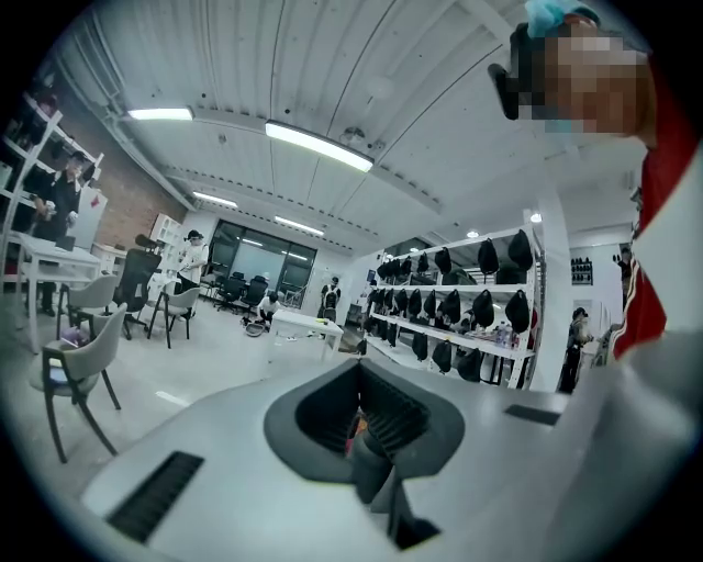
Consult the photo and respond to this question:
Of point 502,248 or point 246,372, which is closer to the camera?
point 502,248

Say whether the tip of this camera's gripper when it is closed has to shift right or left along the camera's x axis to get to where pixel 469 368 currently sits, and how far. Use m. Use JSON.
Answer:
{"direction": "right", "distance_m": 0.777}

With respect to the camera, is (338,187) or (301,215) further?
(301,215)

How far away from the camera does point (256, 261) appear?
4315 millimetres

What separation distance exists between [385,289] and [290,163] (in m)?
2.41

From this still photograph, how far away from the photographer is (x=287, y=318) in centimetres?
175.6

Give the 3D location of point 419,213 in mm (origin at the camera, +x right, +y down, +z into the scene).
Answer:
(1151, -1170, 2755)

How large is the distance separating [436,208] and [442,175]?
1.908ft

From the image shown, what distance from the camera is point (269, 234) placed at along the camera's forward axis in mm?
4442

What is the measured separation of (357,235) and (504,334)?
353.6 centimetres

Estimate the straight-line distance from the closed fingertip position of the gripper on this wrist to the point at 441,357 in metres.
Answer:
1.36

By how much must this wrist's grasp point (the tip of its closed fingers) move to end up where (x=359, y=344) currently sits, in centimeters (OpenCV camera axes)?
(6.4, 91.5, 222.7)

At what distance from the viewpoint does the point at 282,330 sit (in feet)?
11.65

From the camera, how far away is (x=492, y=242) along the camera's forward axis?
1109 millimetres

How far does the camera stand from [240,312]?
392.7 cm

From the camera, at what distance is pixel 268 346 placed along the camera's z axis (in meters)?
1.59

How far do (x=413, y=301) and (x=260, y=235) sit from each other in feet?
14.95

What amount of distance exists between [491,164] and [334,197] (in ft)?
8.24

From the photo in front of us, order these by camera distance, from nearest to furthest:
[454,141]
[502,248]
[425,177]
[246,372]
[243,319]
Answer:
[502,248] < [454,141] < [246,372] < [425,177] < [243,319]

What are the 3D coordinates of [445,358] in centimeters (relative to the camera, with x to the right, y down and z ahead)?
(70.9, 62.9, 113.2)

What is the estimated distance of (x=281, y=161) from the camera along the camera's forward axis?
2.16 meters

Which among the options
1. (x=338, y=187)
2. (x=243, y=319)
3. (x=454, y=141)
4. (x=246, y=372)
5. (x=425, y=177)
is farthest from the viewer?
(x=243, y=319)

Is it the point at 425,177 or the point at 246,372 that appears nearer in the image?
the point at 246,372

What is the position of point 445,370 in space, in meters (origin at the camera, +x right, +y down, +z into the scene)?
(0.723, 0.737, 1.128)

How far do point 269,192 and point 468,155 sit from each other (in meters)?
3.58

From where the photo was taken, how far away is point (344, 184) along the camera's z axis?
2.51 m

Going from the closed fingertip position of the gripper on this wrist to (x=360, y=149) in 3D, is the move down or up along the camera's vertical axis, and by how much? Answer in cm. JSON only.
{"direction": "up", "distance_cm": 164.2}
